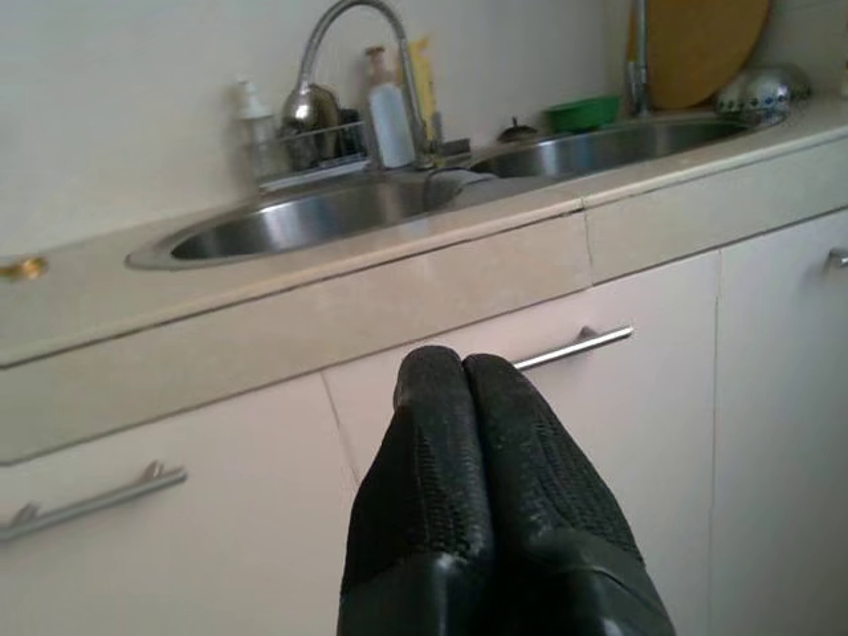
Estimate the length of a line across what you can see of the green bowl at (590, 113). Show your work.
Physical size ≈ 12.7 cm
Endpoints: (543, 123), (619, 108)
Apparent size = √((619 - 543)² + (123 - 108)²) = 77 px
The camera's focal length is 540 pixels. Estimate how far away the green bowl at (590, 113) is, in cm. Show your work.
Distance from the camera = focal length · physical size / apparent size = 540 · 12.7 / 77 = 89.1 cm
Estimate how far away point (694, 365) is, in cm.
54.4
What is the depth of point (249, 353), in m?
0.398
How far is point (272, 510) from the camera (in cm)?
45.4
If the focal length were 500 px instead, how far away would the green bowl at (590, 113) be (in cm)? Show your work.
Distance from the camera = focal length · physical size / apparent size = 500 · 12.7 / 77 = 82.5 cm
